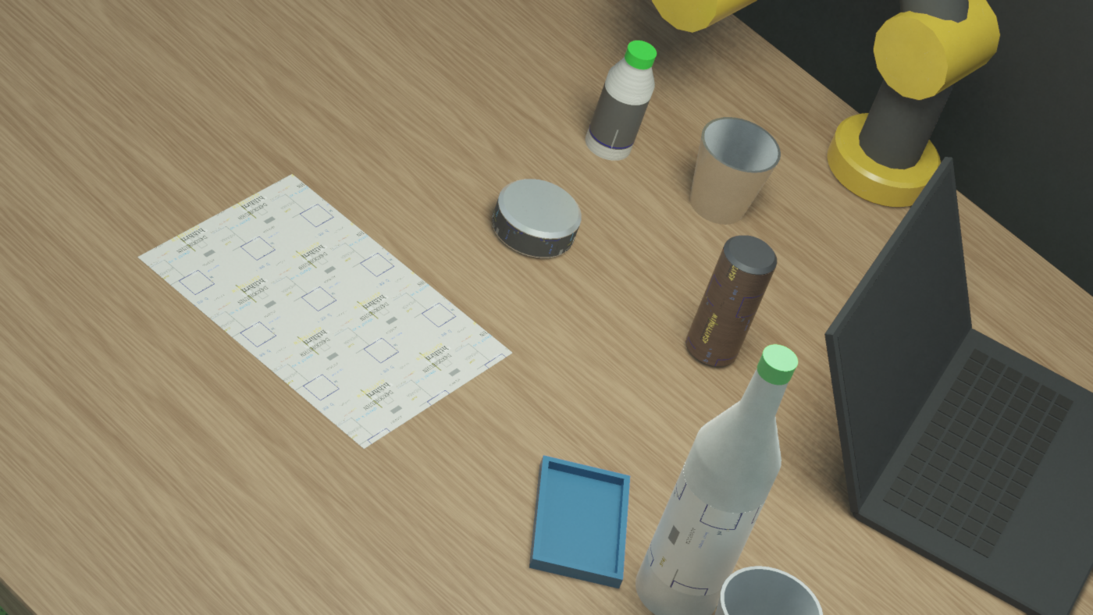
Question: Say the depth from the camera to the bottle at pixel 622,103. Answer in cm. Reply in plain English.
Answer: The bottle at pixel 622,103 appears at a camera distance of 292 cm.

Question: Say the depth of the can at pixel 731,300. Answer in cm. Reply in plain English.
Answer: The can at pixel 731,300 appears at a camera distance of 272 cm.

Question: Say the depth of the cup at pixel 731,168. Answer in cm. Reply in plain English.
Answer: The cup at pixel 731,168 appears at a camera distance of 288 cm.

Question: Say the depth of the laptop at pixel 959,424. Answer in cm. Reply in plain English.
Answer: The laptop at pixel 959,424 appears at a camera distance of 280 cm.

